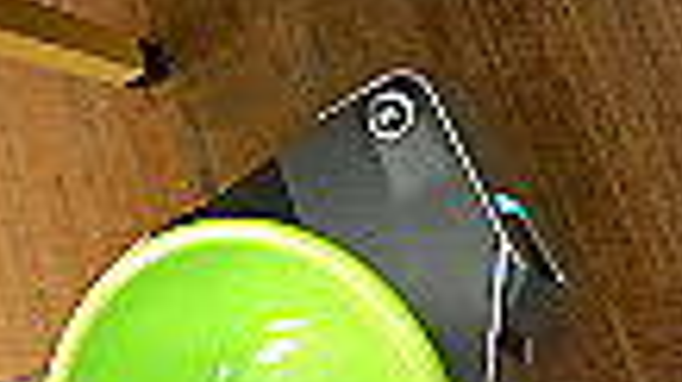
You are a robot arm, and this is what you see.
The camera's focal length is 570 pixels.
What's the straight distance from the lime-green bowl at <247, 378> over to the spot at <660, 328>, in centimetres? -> Approx. 79.8 cm
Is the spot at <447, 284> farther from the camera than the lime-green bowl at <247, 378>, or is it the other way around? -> The spot at <447, 284>
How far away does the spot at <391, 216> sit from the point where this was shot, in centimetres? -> Approx. 65.5 cm
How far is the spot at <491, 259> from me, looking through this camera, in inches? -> Approx. 23.2 in
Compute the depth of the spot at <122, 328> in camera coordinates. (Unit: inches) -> Approx. 6.2 in
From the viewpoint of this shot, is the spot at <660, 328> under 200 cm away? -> Yes
